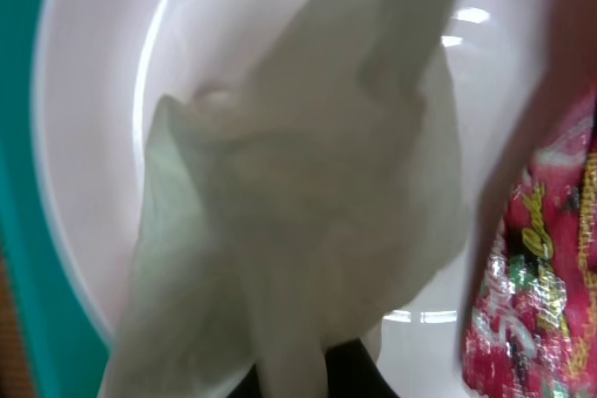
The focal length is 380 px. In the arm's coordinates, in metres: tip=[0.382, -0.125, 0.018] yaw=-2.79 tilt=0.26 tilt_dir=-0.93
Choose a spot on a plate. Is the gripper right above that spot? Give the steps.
Plate: pixel (148, 35)
Spot straight below the gripper: (316, 297)
Error right in the picture ≈ -0.043 m
Error up in the picture ≈ 0.070 m
Picture right, in the arm's axes = (cos(yaw), sin(yaw)) = (cos(-2.79), sin(-2.79)) = (-0.939, -0.344)
Picture up, in the arm's axes = (-sin(yaw), cos(yaw)) = (0.344, -0.939)
Move = error right × picture right + error up × picture up = -0.043 × (-0.939, -0.344) + 0.070 × (0.344, -0.939) = (0.064, -0.051) m
New position = tip + move = (0.382, -0.125) + (0.064, -0.051) = (0.446, -0.176) m
Length of the move = √(0.064² + (-0.051)²) = 0.082 m
Lined up (within 0.02 m)? 0.082 ≥ 0.02, so no
